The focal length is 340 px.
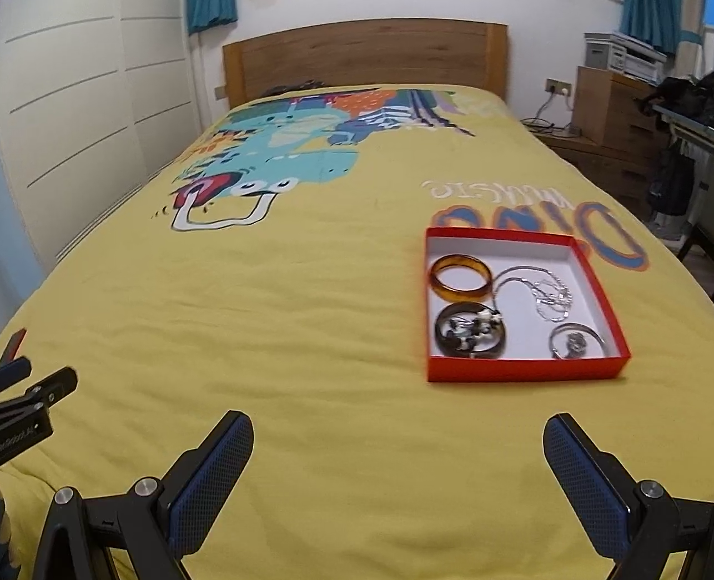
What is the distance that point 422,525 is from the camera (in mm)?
190

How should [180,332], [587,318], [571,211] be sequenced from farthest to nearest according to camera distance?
[571,211] > [180,332] > [587,318]

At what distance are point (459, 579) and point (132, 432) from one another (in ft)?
1.08

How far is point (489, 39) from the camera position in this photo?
1.35 metres

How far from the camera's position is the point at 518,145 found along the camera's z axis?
0.91 m

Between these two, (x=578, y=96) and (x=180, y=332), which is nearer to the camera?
(x=180, y=332)

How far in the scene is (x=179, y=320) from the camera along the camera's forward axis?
0.40 meters

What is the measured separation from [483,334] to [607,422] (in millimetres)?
151

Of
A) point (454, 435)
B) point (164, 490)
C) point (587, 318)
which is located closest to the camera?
point (164, 490)

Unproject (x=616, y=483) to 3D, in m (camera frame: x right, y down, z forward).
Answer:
(0.061, 0.046, 0.055)

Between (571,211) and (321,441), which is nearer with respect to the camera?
(321,441)

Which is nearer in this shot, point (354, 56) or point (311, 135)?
point (311, 135)

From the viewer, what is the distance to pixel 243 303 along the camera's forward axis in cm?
41.2

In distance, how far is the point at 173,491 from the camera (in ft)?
0.21

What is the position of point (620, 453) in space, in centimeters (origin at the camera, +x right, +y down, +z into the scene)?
(21.6, 13.4, 19.7)

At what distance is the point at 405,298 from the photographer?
0.38 m

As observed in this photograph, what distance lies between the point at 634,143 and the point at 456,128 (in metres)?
1.11

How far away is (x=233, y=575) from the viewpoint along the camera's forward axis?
0.17 meters

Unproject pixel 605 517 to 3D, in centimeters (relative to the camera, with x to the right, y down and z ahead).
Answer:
(5.8, 5.4, 5.1)

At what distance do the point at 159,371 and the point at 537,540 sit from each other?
0.40 meters

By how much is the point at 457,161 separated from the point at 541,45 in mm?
1429

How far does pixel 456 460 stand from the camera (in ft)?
0.75

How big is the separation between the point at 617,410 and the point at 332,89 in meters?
1.68
